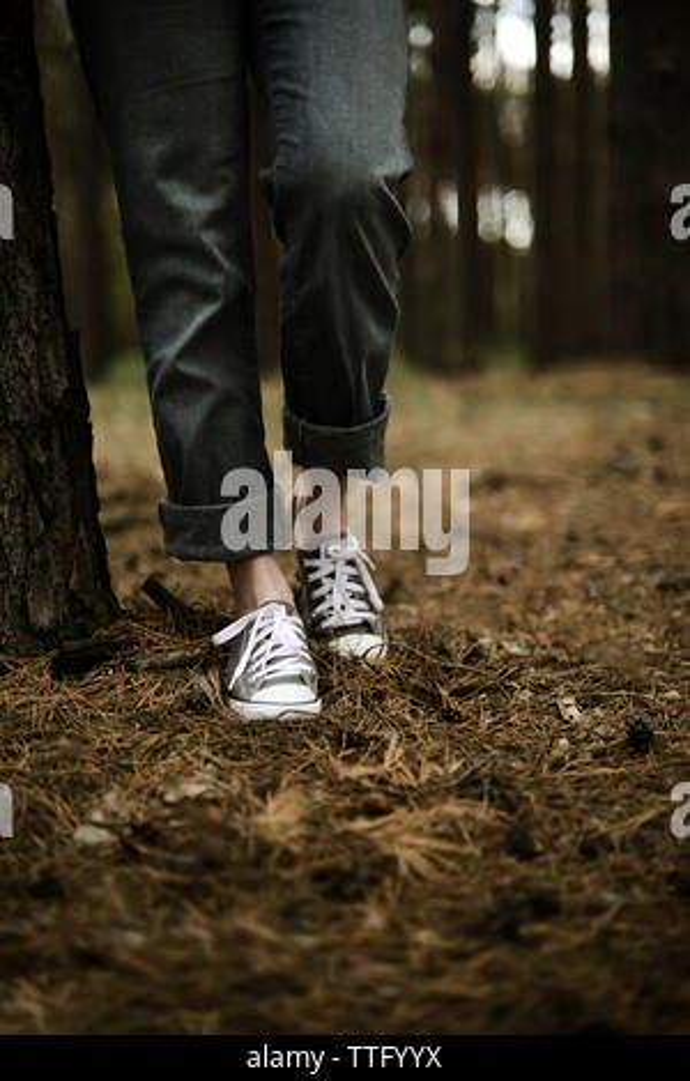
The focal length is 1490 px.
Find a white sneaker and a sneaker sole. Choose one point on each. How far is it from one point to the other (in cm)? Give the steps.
White sneaker: pixel (341, 599), depth ≈ 188.1 cm
Sneaker sole: pixel (274, 709), depth ≈ 168.3 cm
Offset across the image ≈ 13.9 cm
Depth offset = 188.1 - 168.3 = 19.8 cm
Total distance = √(offset across the image² + depth offset²) = √(13.9² + 19.8²) = 24.2 cm
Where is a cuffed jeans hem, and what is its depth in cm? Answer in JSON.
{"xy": [212, 534], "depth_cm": 174.8}
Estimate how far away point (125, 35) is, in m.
1.68
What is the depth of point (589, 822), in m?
1.52
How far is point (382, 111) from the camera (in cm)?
167.1
